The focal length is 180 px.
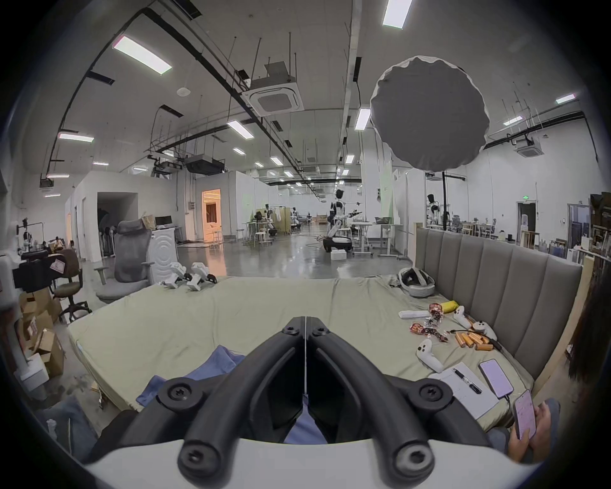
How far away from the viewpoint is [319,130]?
683.6 centimetres

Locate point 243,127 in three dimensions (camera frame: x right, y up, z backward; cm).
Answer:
(-164.8, 311.6, -399.4)

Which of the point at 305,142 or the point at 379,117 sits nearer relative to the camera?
the point at 379,117

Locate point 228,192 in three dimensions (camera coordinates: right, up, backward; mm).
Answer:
(-3180, 2173, -6871)

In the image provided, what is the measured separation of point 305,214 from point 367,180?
2929 millimetres

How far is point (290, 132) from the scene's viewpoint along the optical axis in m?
7.170

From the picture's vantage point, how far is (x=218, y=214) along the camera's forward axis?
7.147 meters

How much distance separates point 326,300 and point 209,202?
786.1 cm

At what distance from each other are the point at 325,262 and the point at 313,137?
652.8 cm

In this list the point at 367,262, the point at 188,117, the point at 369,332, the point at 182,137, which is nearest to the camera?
the point at 369,332

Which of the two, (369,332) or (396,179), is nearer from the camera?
(369,332)

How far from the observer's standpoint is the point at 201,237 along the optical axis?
7070 mm

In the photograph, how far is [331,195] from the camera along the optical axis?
7401 mm

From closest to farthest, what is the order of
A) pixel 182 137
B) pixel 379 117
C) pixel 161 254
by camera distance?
1. pixel 379 117
2. pixel 161 254
3. pixel 182 137

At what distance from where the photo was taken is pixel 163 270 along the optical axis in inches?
88.95

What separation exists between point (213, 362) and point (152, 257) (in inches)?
101.19

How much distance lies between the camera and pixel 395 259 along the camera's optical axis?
3.546 meters

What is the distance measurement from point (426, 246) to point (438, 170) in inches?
23.01

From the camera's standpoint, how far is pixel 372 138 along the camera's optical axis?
5.600 metres

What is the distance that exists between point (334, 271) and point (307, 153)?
6707 millimetres

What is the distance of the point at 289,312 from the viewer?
0.798 m

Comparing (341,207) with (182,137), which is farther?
(182,137)

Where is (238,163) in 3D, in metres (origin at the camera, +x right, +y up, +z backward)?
(-3.100, 3.750, -7.443)
